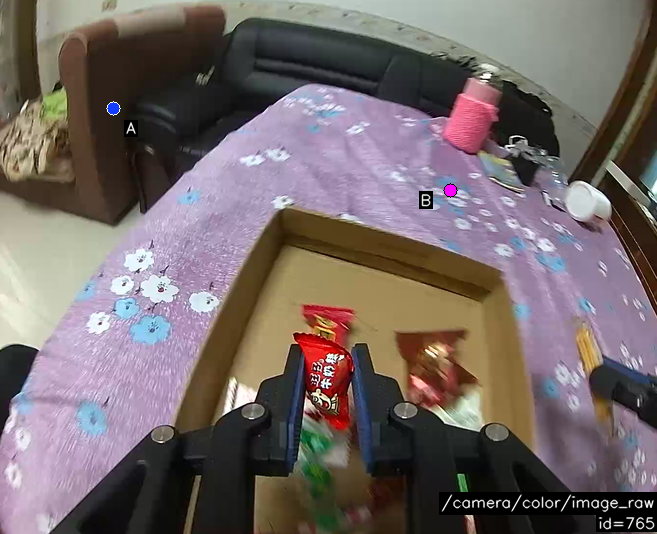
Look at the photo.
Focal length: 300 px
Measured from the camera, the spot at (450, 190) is 39.3 centimetres away.
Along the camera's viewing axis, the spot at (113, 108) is 82.1 centimetres out.
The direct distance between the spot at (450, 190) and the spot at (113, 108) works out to 121.8 centimetres.
